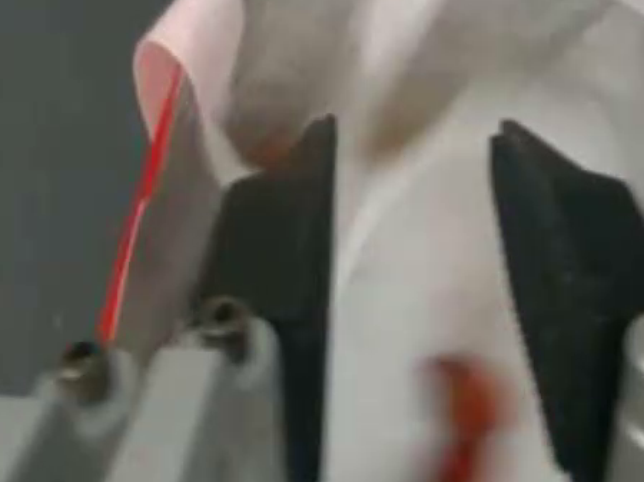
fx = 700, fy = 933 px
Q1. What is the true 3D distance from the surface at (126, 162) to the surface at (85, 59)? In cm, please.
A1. 5.8 centimetres

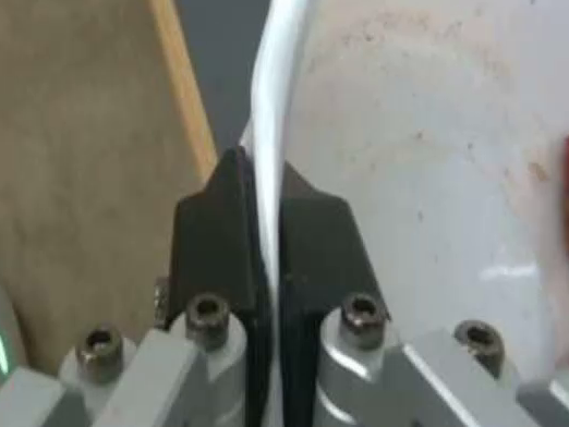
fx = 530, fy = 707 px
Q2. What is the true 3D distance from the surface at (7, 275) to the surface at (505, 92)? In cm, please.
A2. 109.6 centimetres

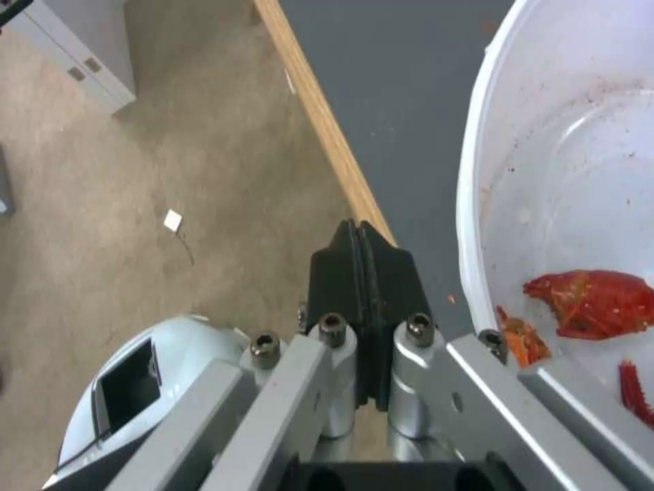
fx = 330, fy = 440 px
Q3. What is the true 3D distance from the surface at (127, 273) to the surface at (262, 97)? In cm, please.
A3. 68.2 centimetres

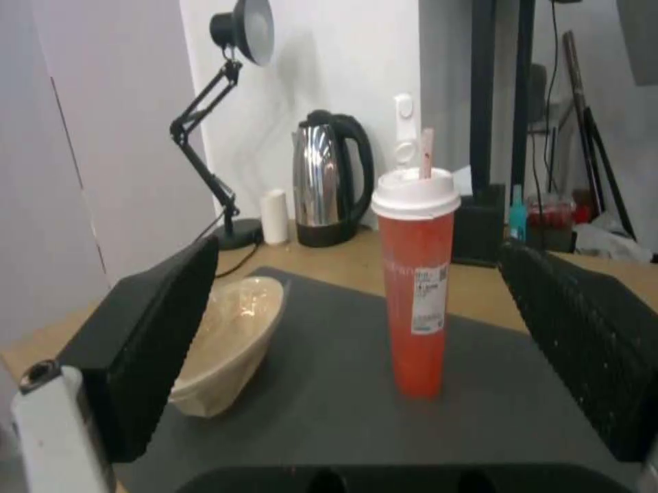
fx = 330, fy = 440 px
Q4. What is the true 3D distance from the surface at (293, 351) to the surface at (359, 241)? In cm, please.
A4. 37.7 centimetres

